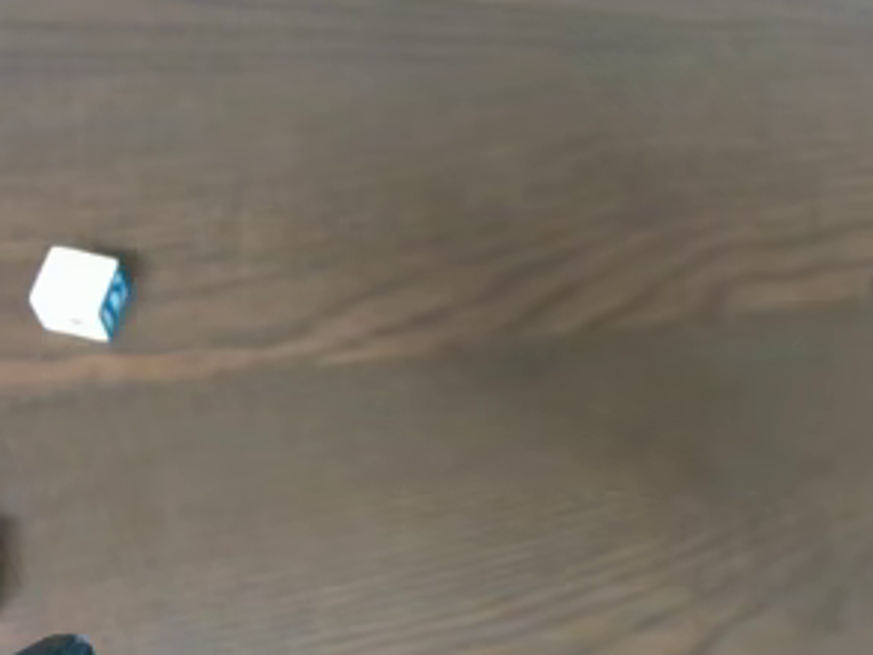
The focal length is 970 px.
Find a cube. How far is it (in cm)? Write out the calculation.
Pixel: (78, 296)
Opposite edges: (71, 335), (89, 254)
Span in the image = √((89 - 71)² + (335 - 254)²) = 83 px
Actual span ≈ 4.0 cm
Depth = focal length × actual span / span in the image = 970 × 4.0 / 83 = 46.7 cm
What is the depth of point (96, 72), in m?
0.527
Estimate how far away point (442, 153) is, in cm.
55.0
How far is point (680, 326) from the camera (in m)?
0.533
